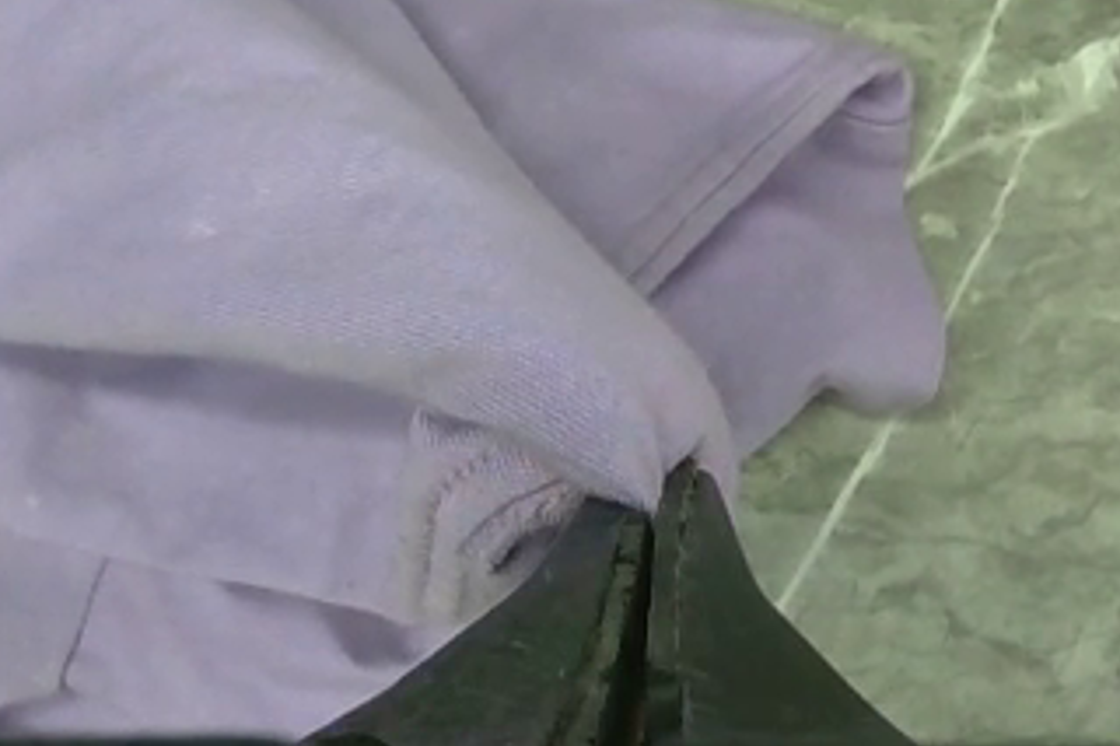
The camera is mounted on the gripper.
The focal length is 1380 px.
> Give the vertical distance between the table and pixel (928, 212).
0.0 cm
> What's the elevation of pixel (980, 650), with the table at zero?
0.0 cm
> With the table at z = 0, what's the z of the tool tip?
15.4 cm
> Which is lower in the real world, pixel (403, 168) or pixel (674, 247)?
pixel (674, 247)
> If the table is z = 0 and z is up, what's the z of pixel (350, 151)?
10.1 cm
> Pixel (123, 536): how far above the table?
2.7 cm
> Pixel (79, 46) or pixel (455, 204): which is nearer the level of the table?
pixel (79, 46)
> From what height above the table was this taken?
30.3 cm
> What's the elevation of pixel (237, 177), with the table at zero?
9.3 cm
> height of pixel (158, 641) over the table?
1.9 cm
